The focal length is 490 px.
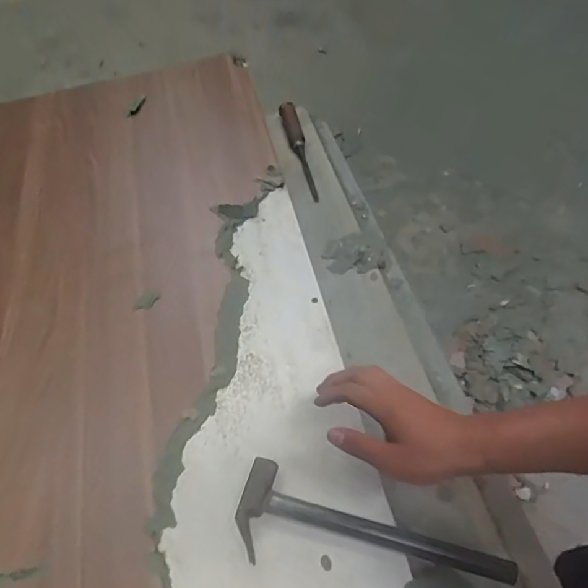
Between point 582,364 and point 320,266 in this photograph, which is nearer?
point 320,266

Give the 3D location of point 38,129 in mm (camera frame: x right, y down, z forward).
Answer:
(-523, -336, 1009)

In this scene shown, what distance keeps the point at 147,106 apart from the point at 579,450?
0.979 meters

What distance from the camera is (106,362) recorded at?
67.0 centimetres

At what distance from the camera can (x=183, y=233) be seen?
808 mm

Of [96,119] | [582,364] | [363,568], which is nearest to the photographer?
[363,568]

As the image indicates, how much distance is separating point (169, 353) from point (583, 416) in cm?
49.1

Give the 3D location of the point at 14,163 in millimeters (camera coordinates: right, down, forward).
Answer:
(-538, -251, 950)

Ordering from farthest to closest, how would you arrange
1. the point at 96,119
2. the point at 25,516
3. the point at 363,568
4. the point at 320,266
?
the point at 96,119 → the point at 320,266 → the point at 25,516 → the point at 363,568

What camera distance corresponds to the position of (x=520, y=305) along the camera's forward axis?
1.592 m

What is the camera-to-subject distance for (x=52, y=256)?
798mm

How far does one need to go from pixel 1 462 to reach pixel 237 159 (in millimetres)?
613

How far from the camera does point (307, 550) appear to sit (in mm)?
528

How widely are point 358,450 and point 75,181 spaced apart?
736mm

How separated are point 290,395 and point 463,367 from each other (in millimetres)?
994

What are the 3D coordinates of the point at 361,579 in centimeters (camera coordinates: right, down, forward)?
(7.0, 29.5, 51.0)

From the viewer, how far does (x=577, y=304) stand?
157.7 cm

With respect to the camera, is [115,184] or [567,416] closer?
[567,416]

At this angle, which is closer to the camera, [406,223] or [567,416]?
[567,416]

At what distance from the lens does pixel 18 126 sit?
3.362 ft

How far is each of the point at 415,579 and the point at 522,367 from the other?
1.100m

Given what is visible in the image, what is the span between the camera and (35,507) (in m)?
0.582

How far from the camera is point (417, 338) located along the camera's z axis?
0.717 meters
